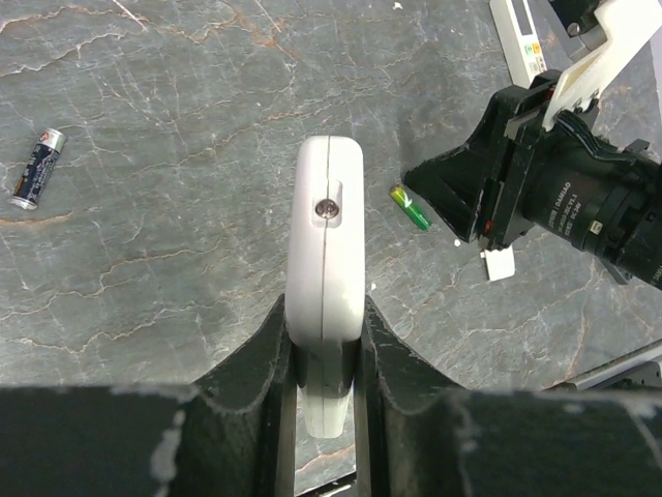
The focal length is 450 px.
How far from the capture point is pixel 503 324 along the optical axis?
40.3 centimetres

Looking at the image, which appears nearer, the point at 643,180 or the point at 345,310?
the point at 345,310

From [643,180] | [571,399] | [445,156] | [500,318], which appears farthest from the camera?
[500,318]

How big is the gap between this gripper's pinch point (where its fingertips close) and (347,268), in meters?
0.059

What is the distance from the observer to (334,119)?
1.057 ft

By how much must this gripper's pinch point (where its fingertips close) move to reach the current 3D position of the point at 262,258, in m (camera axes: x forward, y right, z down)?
(0.133, -0.042, -0.013)

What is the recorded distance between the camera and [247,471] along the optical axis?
0.056 meters

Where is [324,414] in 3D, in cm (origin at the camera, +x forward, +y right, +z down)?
(12.9, -0.2, 4.8)

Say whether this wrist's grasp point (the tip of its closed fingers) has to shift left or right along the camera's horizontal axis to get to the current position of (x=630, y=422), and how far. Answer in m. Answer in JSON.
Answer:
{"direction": "right", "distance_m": 0.024}

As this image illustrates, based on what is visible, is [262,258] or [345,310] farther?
[262,258]

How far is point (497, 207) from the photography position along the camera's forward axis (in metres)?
0.265

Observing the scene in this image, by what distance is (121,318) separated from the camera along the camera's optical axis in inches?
9.29

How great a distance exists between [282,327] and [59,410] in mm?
79

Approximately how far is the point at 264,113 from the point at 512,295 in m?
0.279

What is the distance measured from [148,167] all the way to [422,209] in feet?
0.686

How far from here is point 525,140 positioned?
0.744ft

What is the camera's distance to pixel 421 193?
1.094 feet

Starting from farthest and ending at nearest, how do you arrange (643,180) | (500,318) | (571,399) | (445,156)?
(500,318), (445,156), (643,180), (571,399)

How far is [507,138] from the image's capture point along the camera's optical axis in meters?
0.237

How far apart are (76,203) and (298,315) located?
18.8cm

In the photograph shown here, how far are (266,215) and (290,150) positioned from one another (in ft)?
0.160

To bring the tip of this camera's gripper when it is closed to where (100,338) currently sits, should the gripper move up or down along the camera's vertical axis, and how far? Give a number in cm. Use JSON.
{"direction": "down", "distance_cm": 2.7}

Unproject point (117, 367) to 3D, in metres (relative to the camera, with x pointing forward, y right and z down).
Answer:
(0.233, -0.112, 0.062)

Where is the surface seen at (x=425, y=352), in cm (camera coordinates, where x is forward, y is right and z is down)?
(35.0, 7.4, 8.2)

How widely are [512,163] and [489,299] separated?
187 mm

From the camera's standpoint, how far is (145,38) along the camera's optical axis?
0.837ft

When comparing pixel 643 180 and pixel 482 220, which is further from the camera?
pixel 482 220
